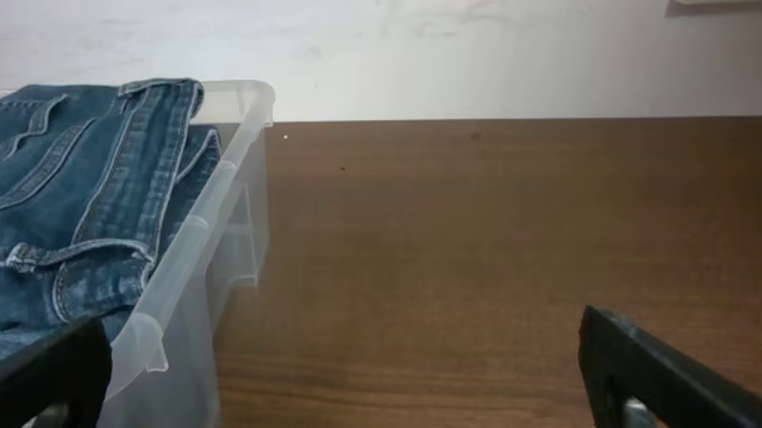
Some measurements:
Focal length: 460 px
Align with the cloth at 38,199: left or right?
1. left
2. right
1
what correction lines the end effector up with the container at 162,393? horizontal and vertical
1. right 6.9 cm, then down 9.2 cm
2. left 6.9 cm, then up 9.2 cm
3. left 6.9 cm, then down 9.2 cm
4. right 6.9 cm, then up 9.2 cm
3
Tool tip moves 27 cm along its heading. Still short of the cloth at 38,199 afterwards?
1. No
2. Yes
1
Determine if the end effector, advanced 3 cm along its pointing direction, would still be short of the container.
1. No
2. Yes
2
